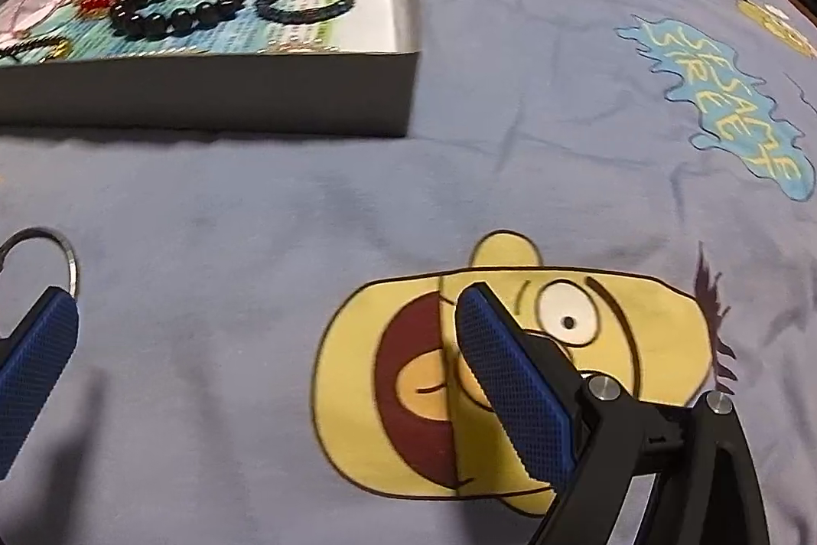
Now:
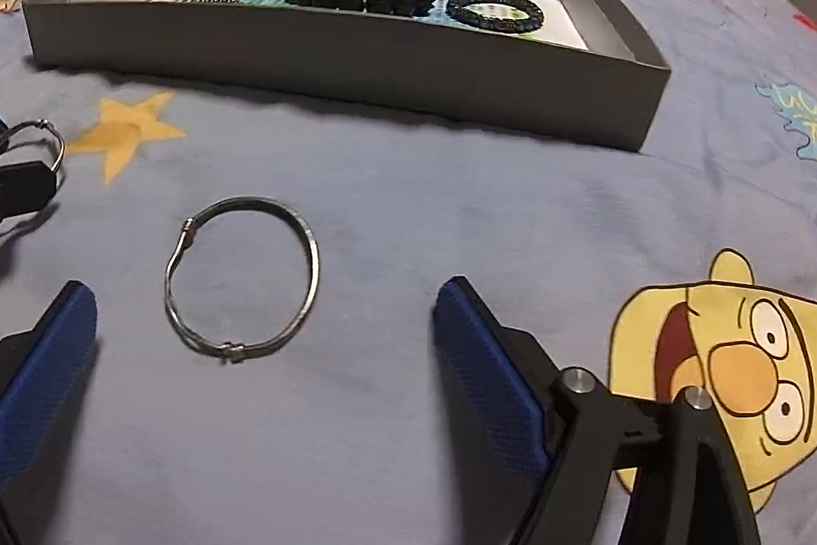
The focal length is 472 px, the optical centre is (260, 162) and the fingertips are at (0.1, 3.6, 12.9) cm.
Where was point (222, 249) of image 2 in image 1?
[22, 271]
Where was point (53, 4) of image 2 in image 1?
out of view
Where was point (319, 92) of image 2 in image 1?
[104, 121]
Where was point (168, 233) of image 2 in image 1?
out of view
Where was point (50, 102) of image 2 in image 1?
out of view
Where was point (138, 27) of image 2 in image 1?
out of view
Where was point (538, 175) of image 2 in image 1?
[272, 178]
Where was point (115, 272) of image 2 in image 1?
out of view
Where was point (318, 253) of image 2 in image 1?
[76, 271]
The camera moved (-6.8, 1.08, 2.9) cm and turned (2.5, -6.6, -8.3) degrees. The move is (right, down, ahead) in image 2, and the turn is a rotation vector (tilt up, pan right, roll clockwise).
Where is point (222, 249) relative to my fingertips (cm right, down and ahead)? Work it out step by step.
Same point in image 1: (22, 271)
Lens distortion: too large to triangulate
Depth ≈ 14.0 cm
Right of the camera = (x − centre x) × depth ÷ focal length = (222 − 260) × 14.0 ÷ 472 = -1.1 cm
Down from the camera = (y − centre y) × depth ÷ focal length = (249 − 162) × 14.0 ÷ 472 = 2.6 cm
Offset = (right, down, depth) − fingertips = (-1.1, 2.6, 14.0) − (0.1, 3.6, 12.9) = (-1.2, -1.0, 1.1) cm
Between the fingers? maybe
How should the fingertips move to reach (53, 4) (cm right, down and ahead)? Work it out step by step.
Same point in image 1: out of view, so can't triangulate
Depth ≈ 20.3 cm
Right of the camera ≈ -10.0 cm
Down from the camera ≈ -7.6 cm
Offset = (right, down, depth) − fingertips = (-10.0, -7.6, 20.3) − (0.1, 3.6, 12.9) = (-10.1, -11.2, 7.4) cm
Between the fingers? no
